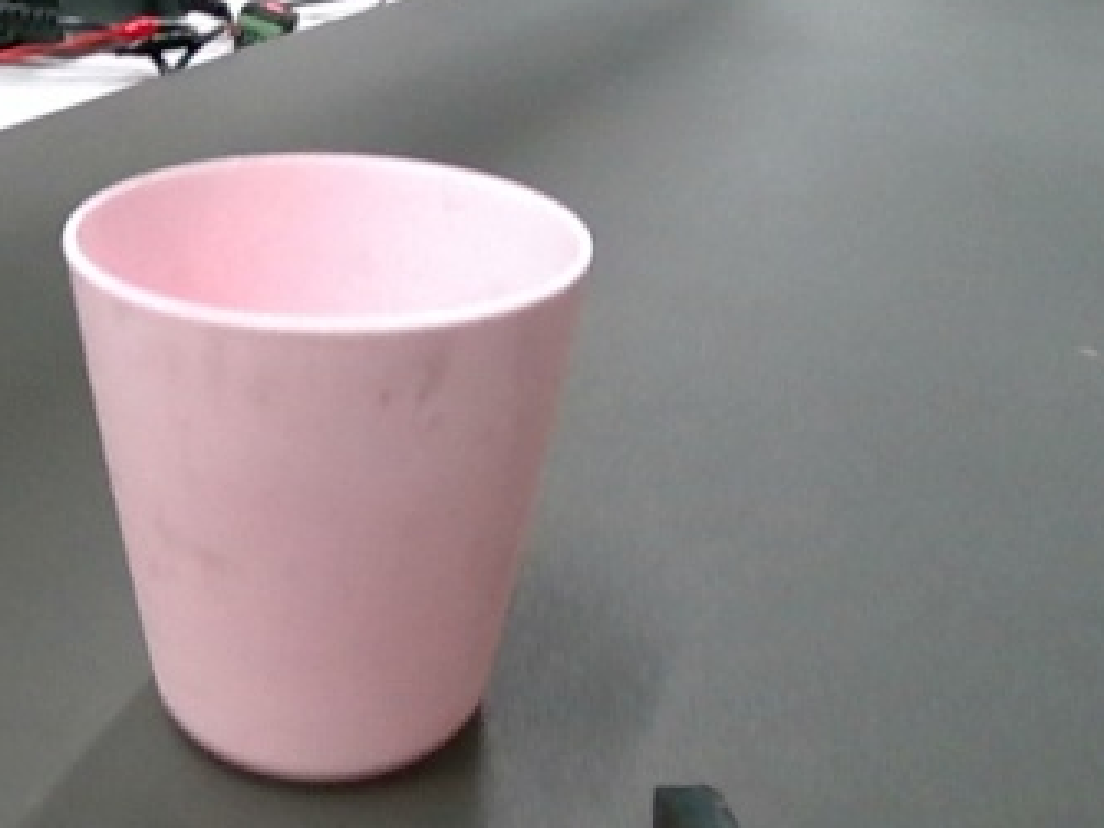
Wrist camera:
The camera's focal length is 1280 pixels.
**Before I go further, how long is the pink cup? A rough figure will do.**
0.10 m

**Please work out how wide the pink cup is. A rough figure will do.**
0.06 m

